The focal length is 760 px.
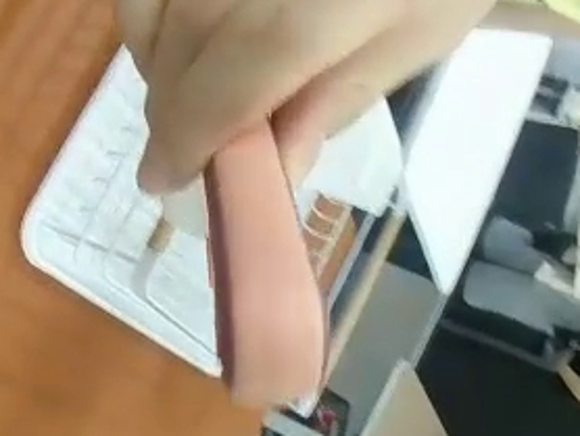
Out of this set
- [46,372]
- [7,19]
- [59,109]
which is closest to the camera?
[7,19]

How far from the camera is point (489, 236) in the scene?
3115 millimetres

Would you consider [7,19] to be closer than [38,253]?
Yes

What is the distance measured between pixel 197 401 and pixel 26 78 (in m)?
0.51

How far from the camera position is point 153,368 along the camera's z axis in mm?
797

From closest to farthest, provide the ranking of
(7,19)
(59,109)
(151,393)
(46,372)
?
(7,19) < (59,109) < (46,372) < (151,393)

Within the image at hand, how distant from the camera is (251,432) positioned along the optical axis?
1078 mm

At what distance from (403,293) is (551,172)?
4.577ft

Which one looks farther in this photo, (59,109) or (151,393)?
(151,393)

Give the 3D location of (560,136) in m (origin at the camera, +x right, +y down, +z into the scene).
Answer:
(1.149, -0.370, 3.094)

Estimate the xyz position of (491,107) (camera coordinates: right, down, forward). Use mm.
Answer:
(418, -236, 1534)

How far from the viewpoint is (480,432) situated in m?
4.57

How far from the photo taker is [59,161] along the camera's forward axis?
579 millimetres

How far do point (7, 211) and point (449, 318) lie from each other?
15.189 ft

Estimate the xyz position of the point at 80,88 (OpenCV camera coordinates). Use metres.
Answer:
(-0.166, -0.107, 0.591)

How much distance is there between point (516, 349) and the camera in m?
4.69

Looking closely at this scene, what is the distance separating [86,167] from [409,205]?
29.06 inches

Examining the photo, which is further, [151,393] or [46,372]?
[151,393]

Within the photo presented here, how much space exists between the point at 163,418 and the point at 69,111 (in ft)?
1.37

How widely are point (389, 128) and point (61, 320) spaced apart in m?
0.39

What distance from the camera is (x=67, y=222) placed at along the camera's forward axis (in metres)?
0.62

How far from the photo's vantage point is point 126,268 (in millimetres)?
703

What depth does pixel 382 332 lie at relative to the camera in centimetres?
418.5
